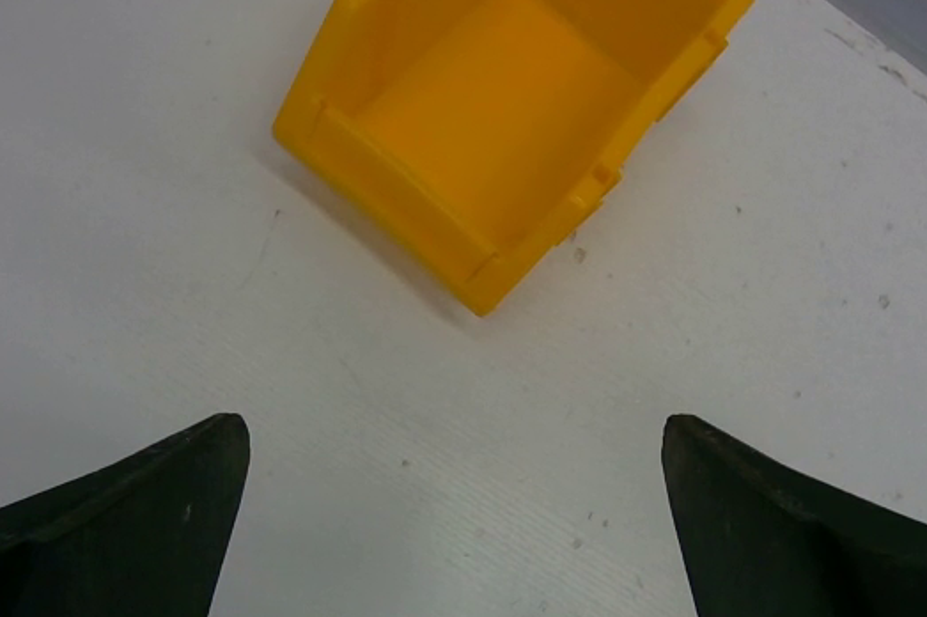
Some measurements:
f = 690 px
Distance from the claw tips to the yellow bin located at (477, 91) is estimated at 24.9 cm.
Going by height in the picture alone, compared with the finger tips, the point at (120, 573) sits lower.
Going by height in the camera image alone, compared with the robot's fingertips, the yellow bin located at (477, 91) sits higher.
